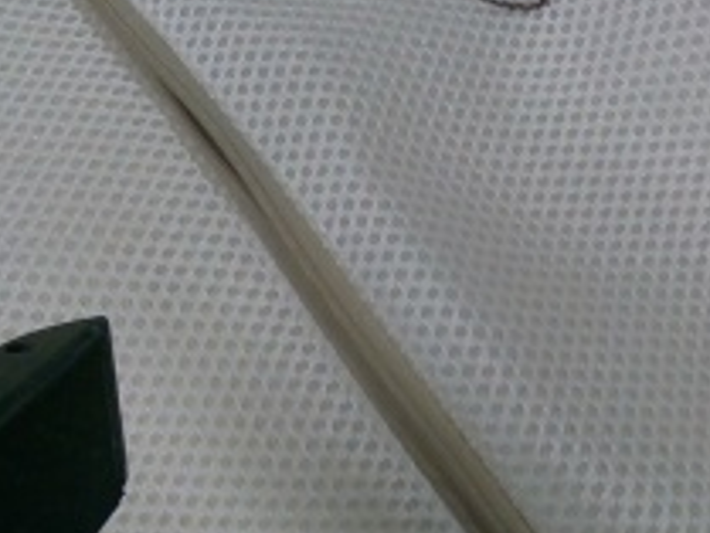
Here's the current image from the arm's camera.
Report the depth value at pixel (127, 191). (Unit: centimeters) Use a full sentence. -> Seen from the camera, pixel (127, 191) lies at a depth of 18.5 centimeters.
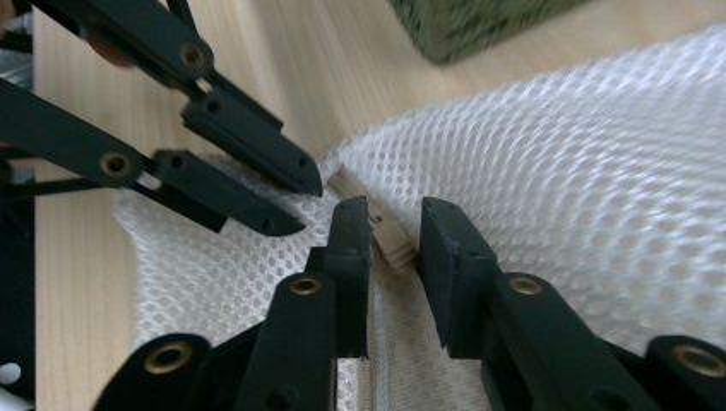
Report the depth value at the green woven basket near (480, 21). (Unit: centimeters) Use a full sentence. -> Seen from the camera, the green woven basket near (480, 21) lies at a depth of 12.5 centimeters.
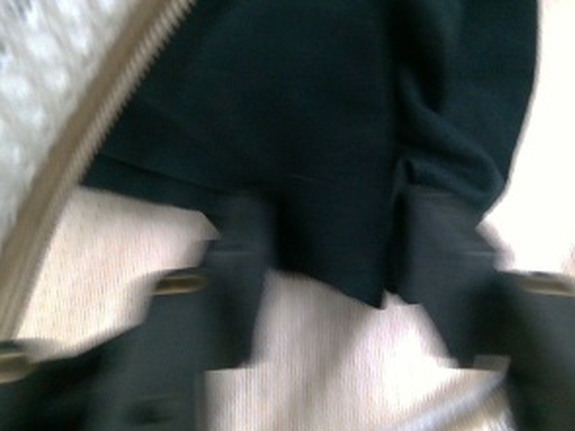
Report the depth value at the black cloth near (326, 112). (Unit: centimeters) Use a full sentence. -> Seen from the camera, the black cloth near (326, 112) lies at a depth of 10.1 centimeters.
